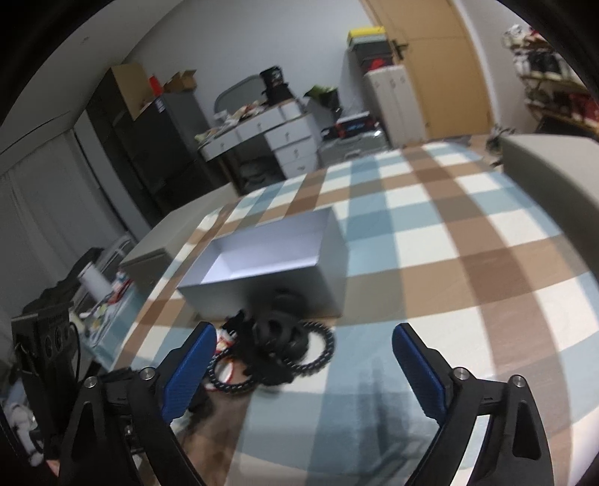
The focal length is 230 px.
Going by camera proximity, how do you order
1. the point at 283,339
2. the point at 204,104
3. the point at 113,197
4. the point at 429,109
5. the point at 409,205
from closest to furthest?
1. the point at 283,339
2. the point at 409,205
3. the point at 429,109
4. the point at 204,104
5. the point at 113,197

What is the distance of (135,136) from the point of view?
1.65 metres

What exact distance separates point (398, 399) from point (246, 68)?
2436mm

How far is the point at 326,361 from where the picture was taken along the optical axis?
17.0cm

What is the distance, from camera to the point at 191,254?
0.49 m

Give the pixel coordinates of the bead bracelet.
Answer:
(316, 353)

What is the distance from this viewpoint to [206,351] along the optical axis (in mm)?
93

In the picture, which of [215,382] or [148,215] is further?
[148,215]

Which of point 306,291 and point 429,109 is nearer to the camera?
point 306,291

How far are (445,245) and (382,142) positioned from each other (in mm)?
1315

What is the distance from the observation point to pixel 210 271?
298 mm

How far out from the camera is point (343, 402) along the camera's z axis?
0.466 ft

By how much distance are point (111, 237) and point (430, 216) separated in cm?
364.0

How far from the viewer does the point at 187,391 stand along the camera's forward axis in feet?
0.24

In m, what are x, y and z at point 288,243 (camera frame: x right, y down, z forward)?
(-0.021, -0.020, 0.285)

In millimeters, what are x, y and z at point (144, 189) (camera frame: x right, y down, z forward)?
(-1892, -829, 2134)

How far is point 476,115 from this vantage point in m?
1.41

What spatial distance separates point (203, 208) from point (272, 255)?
17.14 inches
